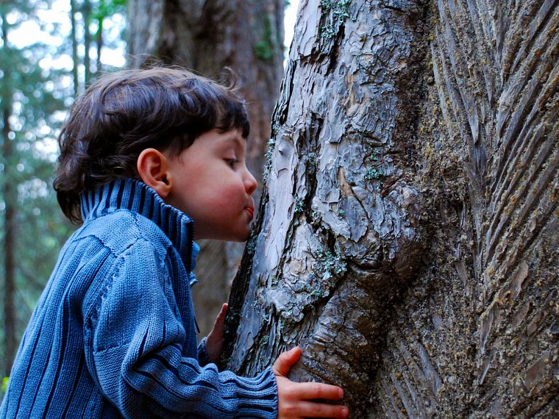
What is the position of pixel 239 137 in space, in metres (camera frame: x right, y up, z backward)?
(-0.13, 0.23, -2.03)

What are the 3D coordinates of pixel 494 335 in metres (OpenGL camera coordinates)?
(0.51, -0.30, -1.46)

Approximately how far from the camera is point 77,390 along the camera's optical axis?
167cm

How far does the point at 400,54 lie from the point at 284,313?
30.3 inches

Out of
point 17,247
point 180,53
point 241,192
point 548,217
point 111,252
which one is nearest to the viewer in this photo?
point 548,217

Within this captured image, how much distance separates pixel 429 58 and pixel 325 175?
42 cm

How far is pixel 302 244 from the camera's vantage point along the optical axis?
1.72 metres

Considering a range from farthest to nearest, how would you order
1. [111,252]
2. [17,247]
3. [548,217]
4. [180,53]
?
[17,247], [180,53], [111,252], [548,217]

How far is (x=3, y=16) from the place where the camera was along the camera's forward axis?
13.4 m

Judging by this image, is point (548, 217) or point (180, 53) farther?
point (180, 53)

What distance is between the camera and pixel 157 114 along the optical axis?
193 cm

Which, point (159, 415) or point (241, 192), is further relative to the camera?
point (241, 192)

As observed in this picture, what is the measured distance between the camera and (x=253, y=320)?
6.06 feet

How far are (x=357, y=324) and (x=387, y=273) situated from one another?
0.53ft

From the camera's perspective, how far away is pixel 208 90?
2026mm

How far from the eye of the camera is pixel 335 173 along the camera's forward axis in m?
1.68

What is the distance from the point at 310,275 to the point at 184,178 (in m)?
0.52

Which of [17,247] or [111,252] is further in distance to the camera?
[17,247]

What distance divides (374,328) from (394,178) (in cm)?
40

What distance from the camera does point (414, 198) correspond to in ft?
5.28

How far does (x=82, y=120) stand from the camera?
205cm

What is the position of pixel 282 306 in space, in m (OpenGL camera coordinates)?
(0.01, -0.27, -1.72)

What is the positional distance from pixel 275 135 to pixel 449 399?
0.92 meters
